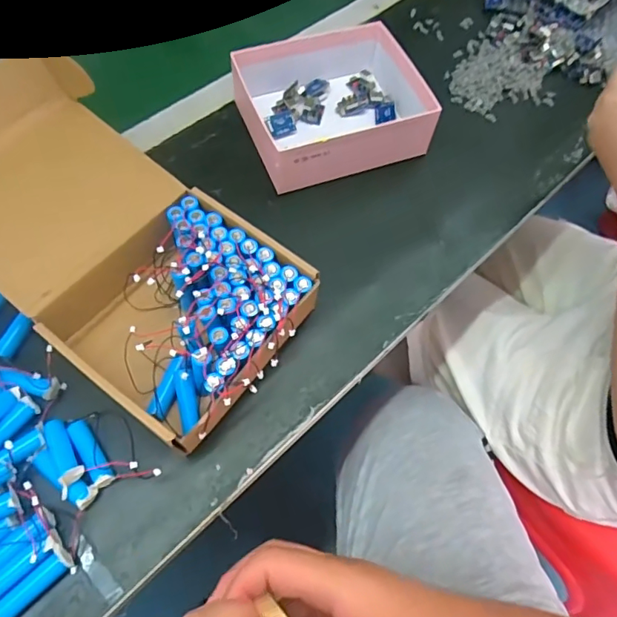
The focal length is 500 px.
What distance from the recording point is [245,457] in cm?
37.4

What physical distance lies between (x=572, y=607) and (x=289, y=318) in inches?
25.22

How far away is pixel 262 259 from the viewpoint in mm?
393

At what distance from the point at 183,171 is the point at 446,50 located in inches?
13.56

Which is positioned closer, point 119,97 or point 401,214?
point 401,214

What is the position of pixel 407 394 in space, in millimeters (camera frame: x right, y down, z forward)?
(114, 99, 581)

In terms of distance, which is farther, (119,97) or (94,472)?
(119,97)

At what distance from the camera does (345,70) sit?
54.7 centimetres

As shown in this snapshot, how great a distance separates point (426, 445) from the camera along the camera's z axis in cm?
52.6

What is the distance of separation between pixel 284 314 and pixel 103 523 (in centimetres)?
19.4

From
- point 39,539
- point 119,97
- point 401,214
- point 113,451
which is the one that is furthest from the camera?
point 119,97

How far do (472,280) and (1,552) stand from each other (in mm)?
603

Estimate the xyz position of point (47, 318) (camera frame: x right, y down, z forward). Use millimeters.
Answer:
(-192, 7, 371)

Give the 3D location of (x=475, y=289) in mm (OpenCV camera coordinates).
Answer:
(232, -26, 698)

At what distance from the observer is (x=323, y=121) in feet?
1.733

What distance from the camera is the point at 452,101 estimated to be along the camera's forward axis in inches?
21.64

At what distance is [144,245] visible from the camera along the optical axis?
422mm

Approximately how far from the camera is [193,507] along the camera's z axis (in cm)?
35.8

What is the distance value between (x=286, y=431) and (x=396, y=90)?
1.258ft

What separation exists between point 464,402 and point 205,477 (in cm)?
39.1

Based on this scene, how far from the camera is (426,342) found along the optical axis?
678 millimetres

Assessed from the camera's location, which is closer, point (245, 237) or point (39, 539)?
point (39, 539)

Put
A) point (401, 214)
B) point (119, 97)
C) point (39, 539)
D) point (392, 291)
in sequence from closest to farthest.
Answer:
point (39, 539), point (392, 291), point (401, 214), point (119, 97)
